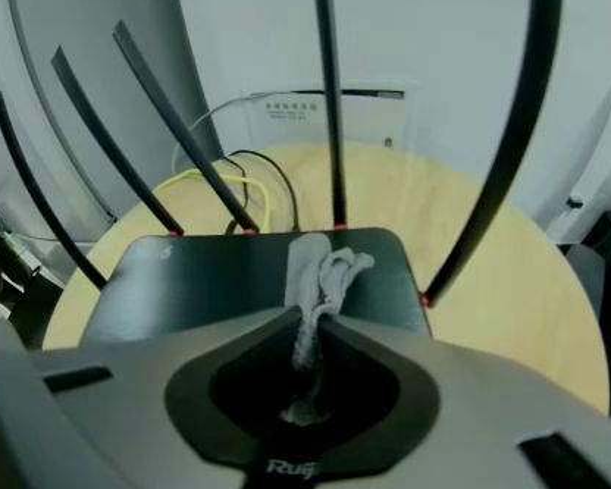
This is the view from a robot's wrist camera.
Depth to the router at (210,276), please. Estimated at 16.5cm.
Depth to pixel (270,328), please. Estimated at 9.5cm.
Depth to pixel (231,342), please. Estimated at 7.6cm.
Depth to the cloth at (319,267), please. Estimated at 12.8cm.
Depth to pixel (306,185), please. Estimated at 29.7cm.
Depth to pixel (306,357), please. Estimated at 11.6cm.
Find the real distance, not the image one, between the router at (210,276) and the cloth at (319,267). Looks like 8.8cm.
